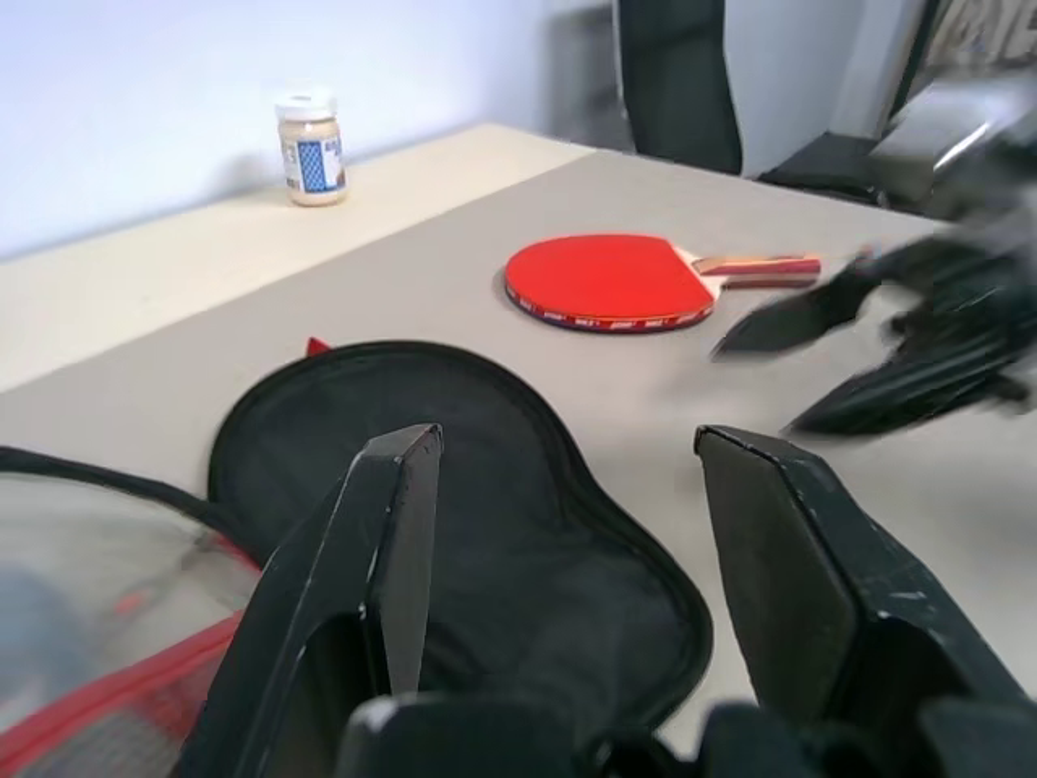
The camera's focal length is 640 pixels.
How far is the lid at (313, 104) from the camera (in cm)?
65.1
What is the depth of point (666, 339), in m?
0.467
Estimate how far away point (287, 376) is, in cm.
38.5
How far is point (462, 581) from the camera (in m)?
0.279
